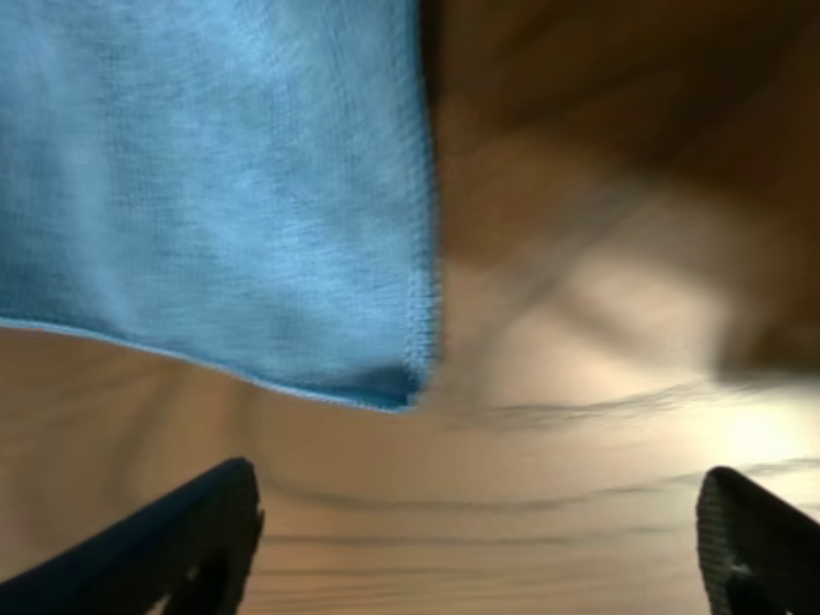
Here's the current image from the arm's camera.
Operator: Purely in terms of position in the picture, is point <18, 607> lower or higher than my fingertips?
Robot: Lower.
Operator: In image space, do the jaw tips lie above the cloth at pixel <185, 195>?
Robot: No.
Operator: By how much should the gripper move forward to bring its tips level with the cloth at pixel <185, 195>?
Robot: Approx. 7.4 cm.
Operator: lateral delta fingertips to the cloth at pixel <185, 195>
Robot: 7.8 cm left.
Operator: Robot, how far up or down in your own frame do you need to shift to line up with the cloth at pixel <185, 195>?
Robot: 3.6 cm up.
